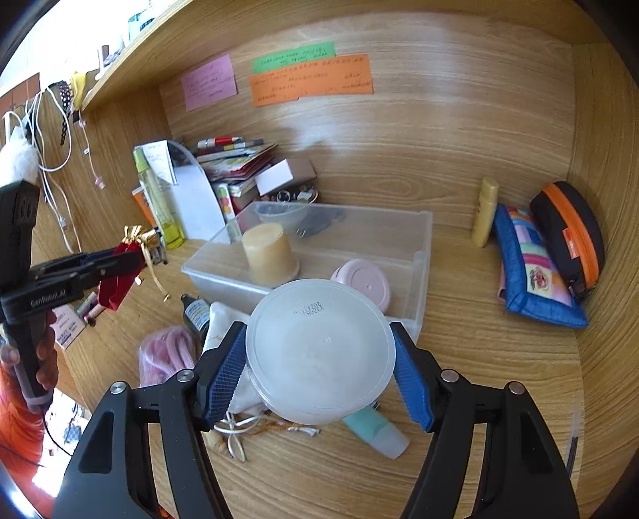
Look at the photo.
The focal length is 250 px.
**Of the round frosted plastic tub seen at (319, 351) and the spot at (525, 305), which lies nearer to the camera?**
The round frosted plastic tub seen at (319, 351)

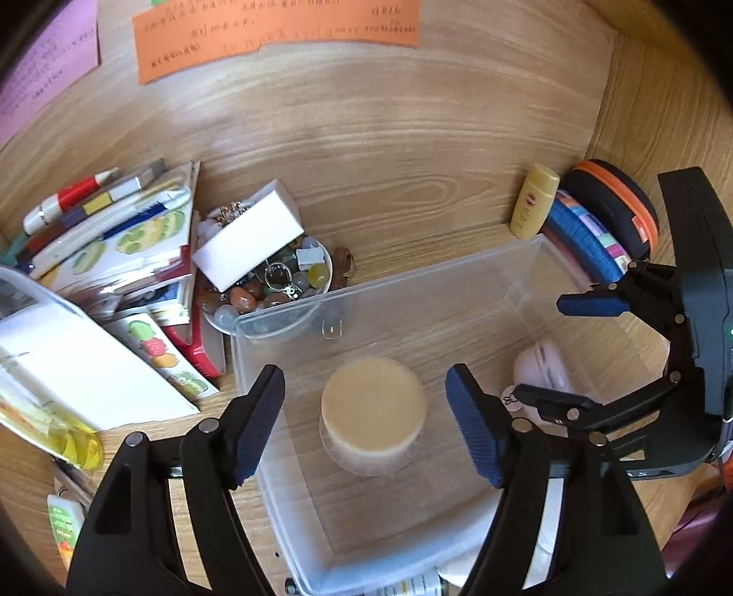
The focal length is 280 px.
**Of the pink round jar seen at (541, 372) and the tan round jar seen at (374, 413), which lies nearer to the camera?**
The tan round jar

